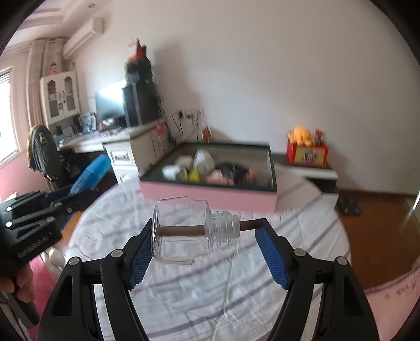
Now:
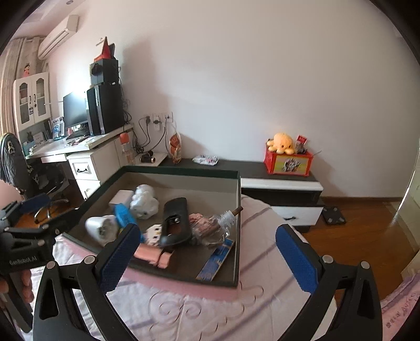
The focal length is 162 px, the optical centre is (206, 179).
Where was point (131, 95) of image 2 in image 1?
[163, 92]
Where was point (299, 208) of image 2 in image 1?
hidden
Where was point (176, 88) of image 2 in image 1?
[206, 86]
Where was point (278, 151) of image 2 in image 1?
[298, 143]
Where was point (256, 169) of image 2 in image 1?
[279, 159]
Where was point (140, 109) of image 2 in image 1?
[172, 105]
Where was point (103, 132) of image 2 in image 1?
[140, 124]
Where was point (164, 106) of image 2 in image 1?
[195, 103]
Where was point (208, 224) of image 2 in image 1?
[251, 171]
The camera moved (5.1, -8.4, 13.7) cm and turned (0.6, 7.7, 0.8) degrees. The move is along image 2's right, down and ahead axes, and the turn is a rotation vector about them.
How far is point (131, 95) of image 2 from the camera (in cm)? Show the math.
Match in image 1: (163, 92)
Lens distortion: too large to triangulate
Depth ~ 110.9 cm
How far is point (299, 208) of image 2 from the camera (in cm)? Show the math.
Match in image 1: hidden, so can't triangulate
Depth ~ 95.3 cm
